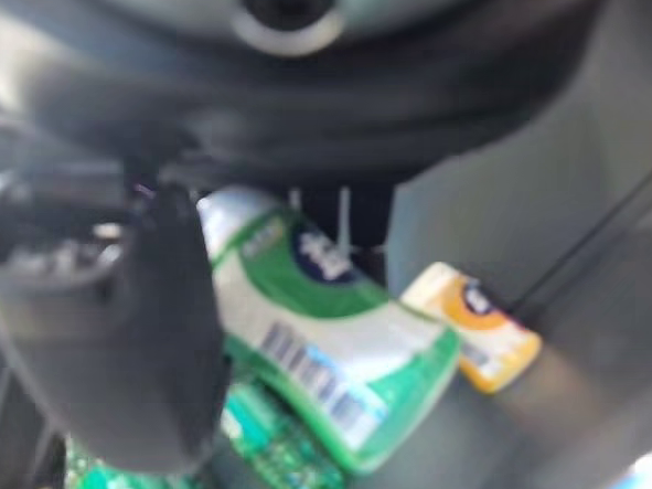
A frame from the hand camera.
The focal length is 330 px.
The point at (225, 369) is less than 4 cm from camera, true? no
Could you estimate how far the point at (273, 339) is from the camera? 7.5 cm
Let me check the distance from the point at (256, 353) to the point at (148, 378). 2.7 cm
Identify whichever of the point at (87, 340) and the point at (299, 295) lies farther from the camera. the point at (299, 295)
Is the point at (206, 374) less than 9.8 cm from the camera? yes
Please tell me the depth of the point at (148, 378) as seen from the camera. 5.1 cm
